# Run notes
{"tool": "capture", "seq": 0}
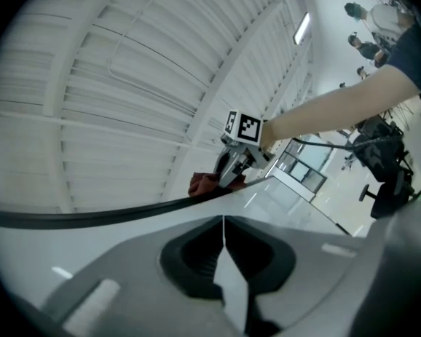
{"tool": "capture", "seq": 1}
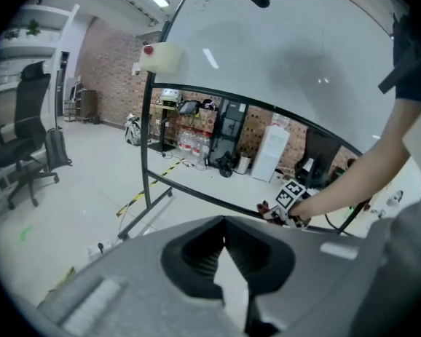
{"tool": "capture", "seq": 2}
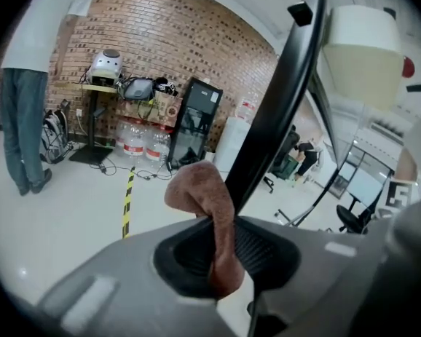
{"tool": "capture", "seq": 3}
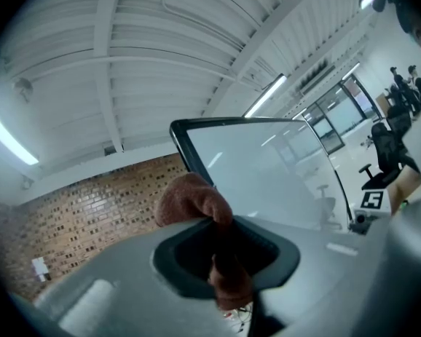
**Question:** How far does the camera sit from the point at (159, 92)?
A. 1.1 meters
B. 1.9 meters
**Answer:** A.

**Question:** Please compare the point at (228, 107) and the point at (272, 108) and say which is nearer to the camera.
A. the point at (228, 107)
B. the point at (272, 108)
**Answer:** A.

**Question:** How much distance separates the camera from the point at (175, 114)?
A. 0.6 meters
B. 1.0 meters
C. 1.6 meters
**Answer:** C.

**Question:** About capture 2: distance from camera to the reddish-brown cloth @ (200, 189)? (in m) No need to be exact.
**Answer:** 0.1 meters

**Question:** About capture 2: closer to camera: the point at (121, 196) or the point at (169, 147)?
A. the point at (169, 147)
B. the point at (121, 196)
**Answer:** B.

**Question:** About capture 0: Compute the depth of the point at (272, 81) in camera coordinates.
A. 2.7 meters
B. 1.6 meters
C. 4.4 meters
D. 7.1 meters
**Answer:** B.

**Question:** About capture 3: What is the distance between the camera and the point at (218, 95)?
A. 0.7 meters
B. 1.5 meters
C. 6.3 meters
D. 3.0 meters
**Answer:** B.

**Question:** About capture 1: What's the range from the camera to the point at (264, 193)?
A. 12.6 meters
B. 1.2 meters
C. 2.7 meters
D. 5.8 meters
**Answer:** B.

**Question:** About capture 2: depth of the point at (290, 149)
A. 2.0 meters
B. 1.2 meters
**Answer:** B.

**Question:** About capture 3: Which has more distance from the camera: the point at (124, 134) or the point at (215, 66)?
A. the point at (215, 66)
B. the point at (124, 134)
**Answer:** B.

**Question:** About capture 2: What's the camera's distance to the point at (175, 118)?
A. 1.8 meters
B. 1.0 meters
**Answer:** B.

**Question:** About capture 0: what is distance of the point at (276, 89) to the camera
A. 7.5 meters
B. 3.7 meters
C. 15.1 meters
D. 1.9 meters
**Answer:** D.

